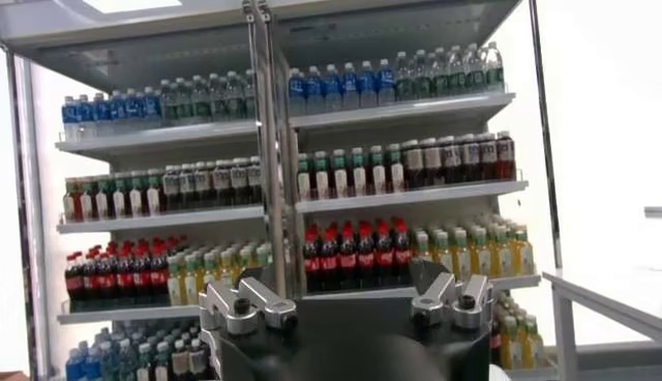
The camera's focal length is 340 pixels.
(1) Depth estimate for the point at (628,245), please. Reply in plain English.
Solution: The camera is separated from the point at (628,245) by 178.9 cm.
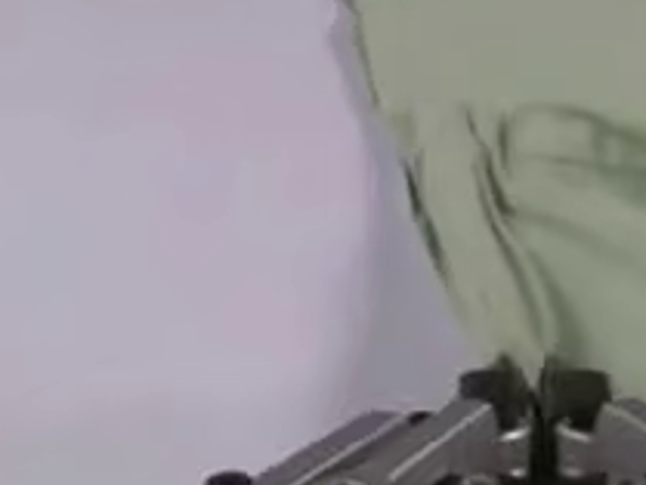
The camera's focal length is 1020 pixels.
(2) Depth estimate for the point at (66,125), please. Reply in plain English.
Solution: The camera is separated from the point at (66,125) by 33.0 cm.
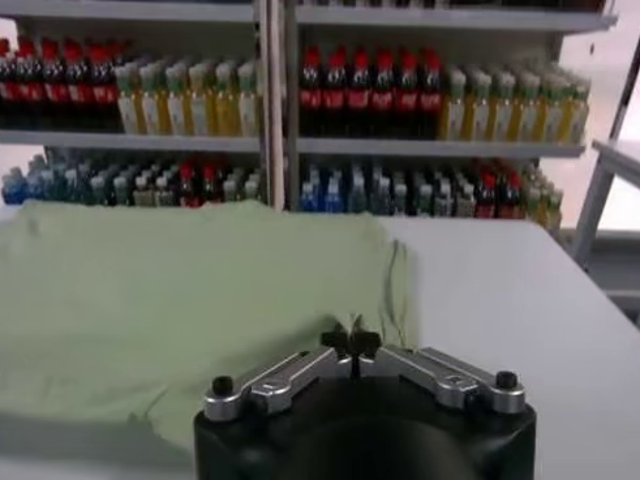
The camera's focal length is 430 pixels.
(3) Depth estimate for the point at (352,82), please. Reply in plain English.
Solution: The camera is separated from the point at (352,82) by 125.5 cm.
